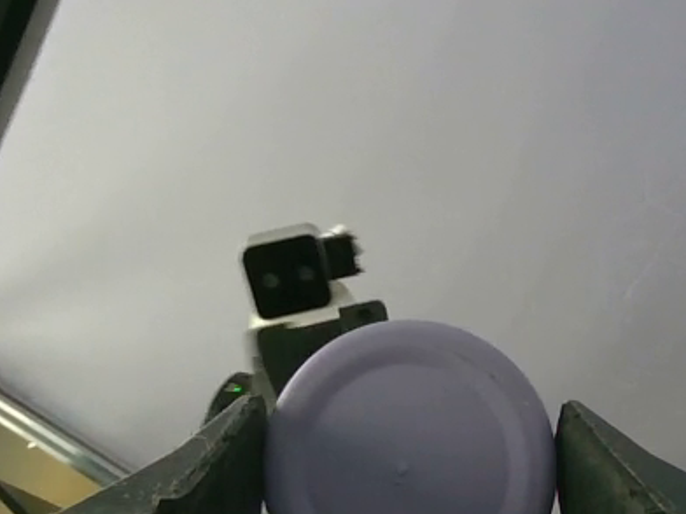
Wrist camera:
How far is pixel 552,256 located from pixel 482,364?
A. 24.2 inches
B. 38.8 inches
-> A. 24.2 inches
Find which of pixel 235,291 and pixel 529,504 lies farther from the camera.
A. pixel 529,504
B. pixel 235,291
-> B. pixel 235,291
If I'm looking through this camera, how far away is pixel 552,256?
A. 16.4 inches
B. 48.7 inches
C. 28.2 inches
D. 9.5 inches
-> C. 28.2 inches
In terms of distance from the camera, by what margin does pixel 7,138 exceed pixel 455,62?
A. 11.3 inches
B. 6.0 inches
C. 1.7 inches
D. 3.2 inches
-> B. 6.0 inches
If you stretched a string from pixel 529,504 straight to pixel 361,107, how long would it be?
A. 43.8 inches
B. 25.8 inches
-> B. 25.8 inches
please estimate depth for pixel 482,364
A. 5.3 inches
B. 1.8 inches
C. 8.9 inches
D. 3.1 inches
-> A. 5.3 inches
